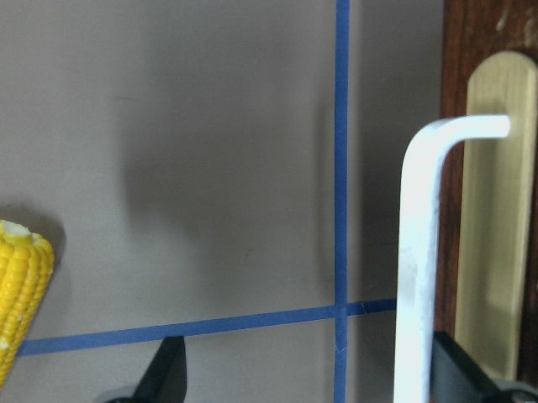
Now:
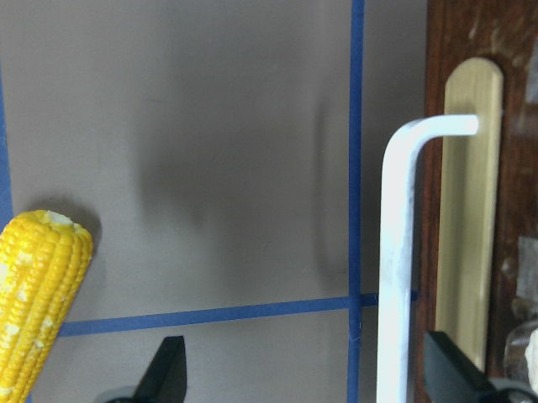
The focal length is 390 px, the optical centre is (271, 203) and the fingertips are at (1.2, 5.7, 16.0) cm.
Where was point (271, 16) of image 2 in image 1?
[251, 6]
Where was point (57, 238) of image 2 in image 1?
[11, 252]
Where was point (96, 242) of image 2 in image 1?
[59, 253]
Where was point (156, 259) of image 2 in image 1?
[128, 270]
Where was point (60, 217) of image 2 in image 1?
[16, 228]
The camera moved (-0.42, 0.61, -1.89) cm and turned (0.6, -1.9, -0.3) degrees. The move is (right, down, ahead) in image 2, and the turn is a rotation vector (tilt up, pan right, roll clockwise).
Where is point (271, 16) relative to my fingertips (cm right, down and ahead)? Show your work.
In image 1: (251, 6)
Lens distortion: small
Without the rotation = (251, 6) rotated by (-0.6, 1.9, 0.3) degrees = (265, 11)
Disparity in x = 265 − 271 = -6 px, too small to triangulate
Depth ≈ 27.1 cm
Right of the camera = (x − centre x) × depth / focal length = (271 − 271) × 27.1 / 390 = 0.0 cm
Down from the camera = (y − centre y) × depth / focal length = (16 − 203) × 27.1 / 390 = -13.0 cm
Offset = (right, down, depth) − fingertips = (0.0, -13.0, 27.1) − (1.2, 5.7, 16.0) = (-1.2, -18.7, 11.1) cm
Would the fingertips close on that exact spot? no
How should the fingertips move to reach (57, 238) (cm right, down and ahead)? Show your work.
In image 1: (11, 252)
Lens distortion: small
Without the rotation = (11, 252) rotated by (-0.6, 1.9, 0.3) degrees = (29, 254)
Disparity in x = 29 − 57 = -28 px
Pixels from centre = 29 − 271 = -242 px
Depth = (focal length × move right − pixels from centre × move ahead) / disparity = (390 × (-0.42) − (-242) × (-1.89)) / (-28) = (-163.8 − 457.38) / (-28) = -621.18 / (-28) = 22.2 cm
Right of the camera = (x − centre x) × depth / focal length = (57 − 271) × 22.2 / 390 = -12.2 cm
Down from the camera = (y − centre y) × depth / focal length = (238 − 203) × 22.2 / 390 = 2.0 cm
Offset = (right, down, depth) − fingertips = (-12.2, 2.0, 22.2) − (1.2, 5.7, 16.0) = (-13.4, -3.7, 6.2) cm
Would the fingertips close on that exact spot? no
